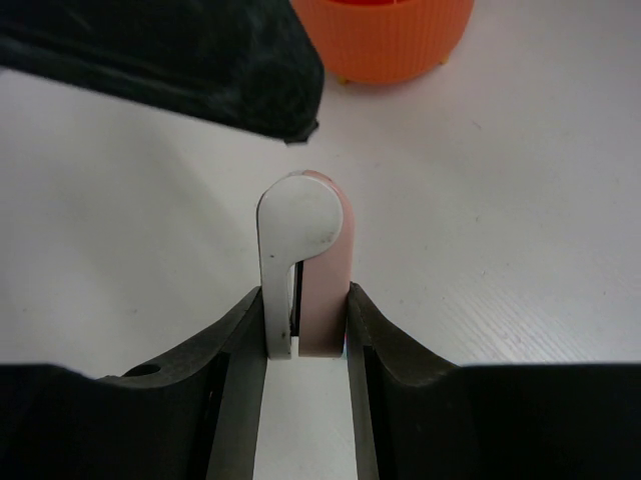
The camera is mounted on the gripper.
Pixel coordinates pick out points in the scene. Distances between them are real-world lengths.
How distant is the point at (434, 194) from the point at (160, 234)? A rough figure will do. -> 226 mm
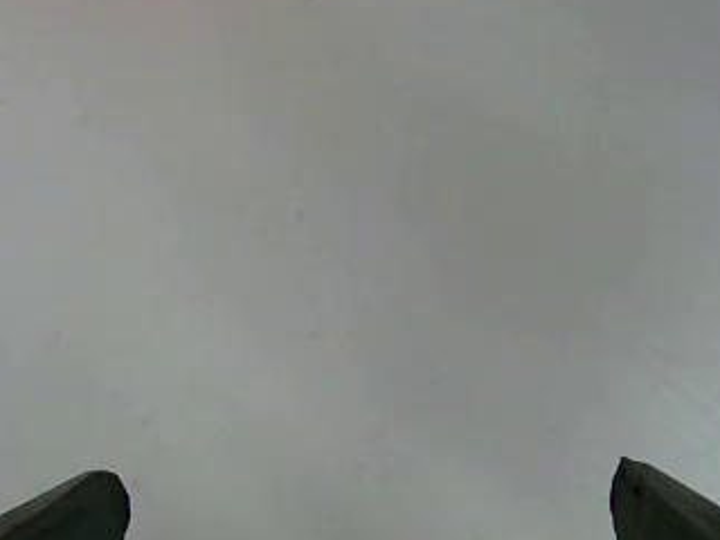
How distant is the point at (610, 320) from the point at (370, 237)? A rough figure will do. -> 81 mm
